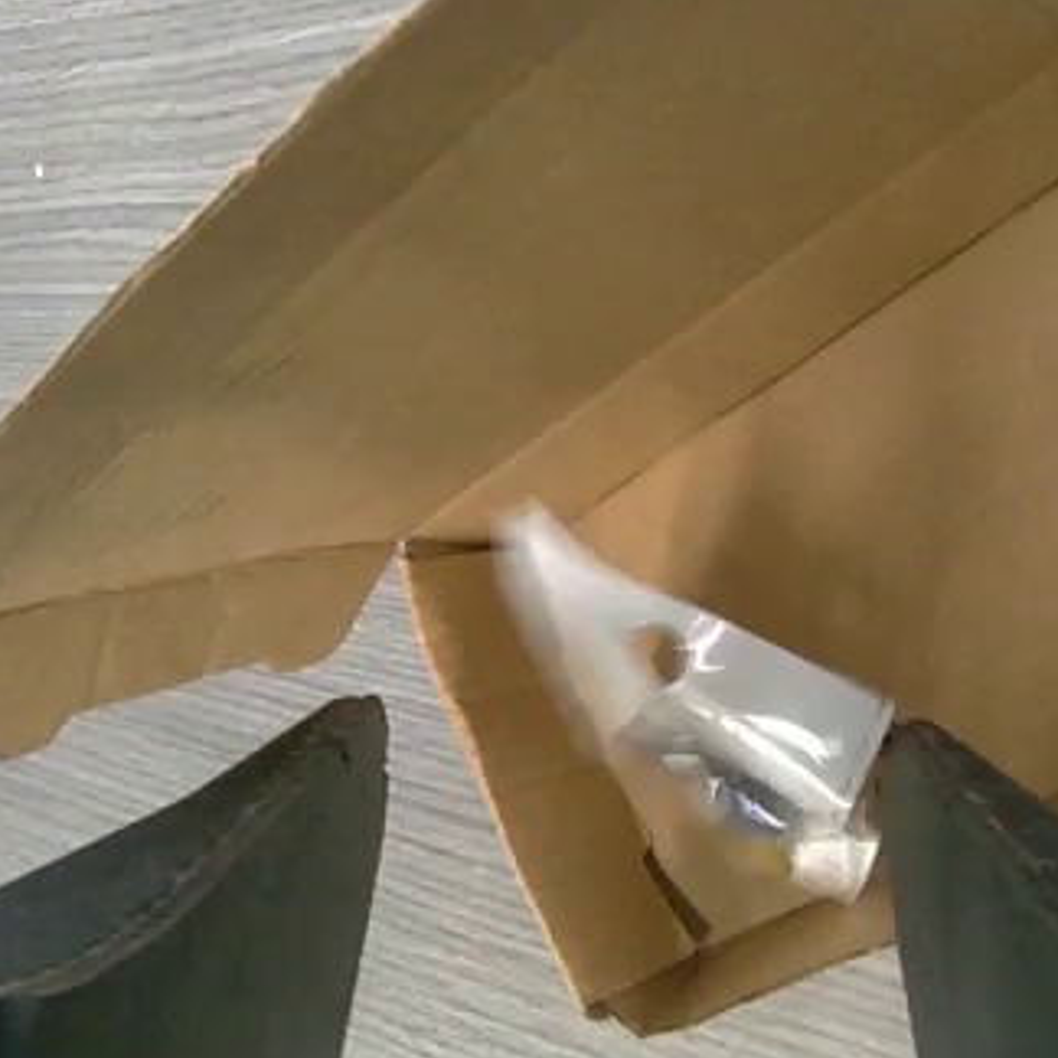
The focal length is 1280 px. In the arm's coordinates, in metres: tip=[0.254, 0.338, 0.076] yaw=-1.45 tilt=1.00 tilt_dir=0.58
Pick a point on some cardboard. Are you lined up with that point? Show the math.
Cardboard: pixel (765, 226)
Spot straight below the gripper: (793, 714)
Error right in the image ≈ 0.012 m, after correcting for the viewing angle (in raw pixels, the point is left of the landing spot)
Error up in the image ≈ 0.062 m
Image right, in the arm's axes = (cos(yaw), sin(yaw)) = (cos(-1.45), sin(-1.45)) = (0.121, -0.993)
Image up, in the arm's axes = (-sin(yaw), cos(yaw)) = (0.993, 0.121)
Move = error right × image right + error up × image up = 0.012 × (0.121, -0.993) + 0.062 × (0.993, 0.121) = (0.063, -0.004) m
Goal = tip + move = (0.254, 0.338) + (0.063, -0.004) = (0.317, 0.334) m
Distance to move = √(0.063² + (-0.004)²) = 0.063 m
Lined up (within 0.02 m)? 0.063 ≥ 0.02, so no
